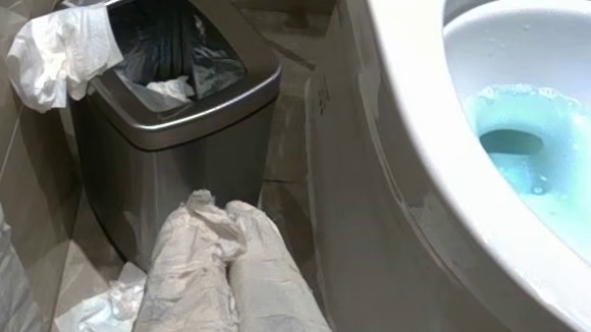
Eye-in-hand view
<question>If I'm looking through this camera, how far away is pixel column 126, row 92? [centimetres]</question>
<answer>65.4</answer>
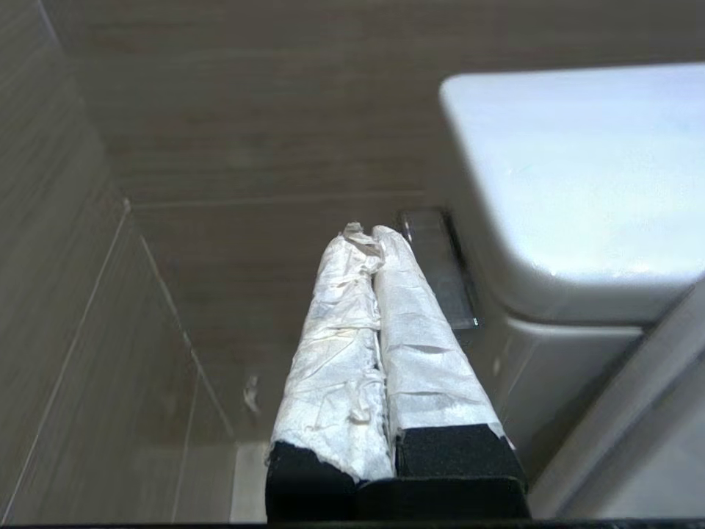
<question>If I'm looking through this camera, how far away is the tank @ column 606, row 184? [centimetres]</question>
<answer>21.8</answer>
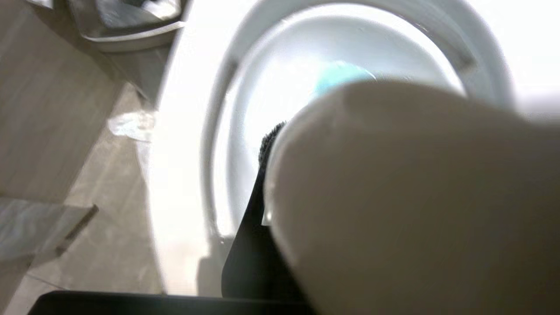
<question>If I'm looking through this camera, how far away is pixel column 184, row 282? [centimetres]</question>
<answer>22.1</answer>
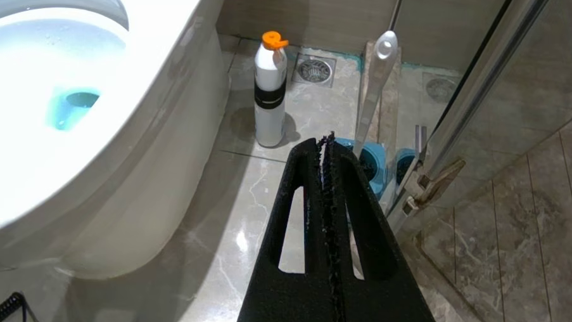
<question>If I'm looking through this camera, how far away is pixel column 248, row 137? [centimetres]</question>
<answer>91.1</answer>
